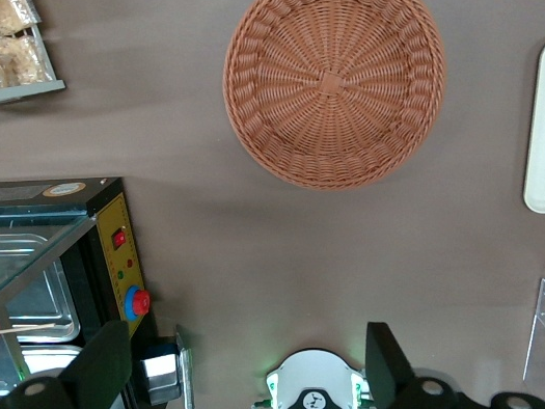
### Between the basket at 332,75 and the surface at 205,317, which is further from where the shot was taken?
the surface at 205,317

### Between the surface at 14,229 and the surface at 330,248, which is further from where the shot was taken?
the surface at 330,248

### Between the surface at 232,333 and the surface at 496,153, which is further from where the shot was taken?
the surface at 232,333

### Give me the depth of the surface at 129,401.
around 68.6 cm

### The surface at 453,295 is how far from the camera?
around 70.0 cm

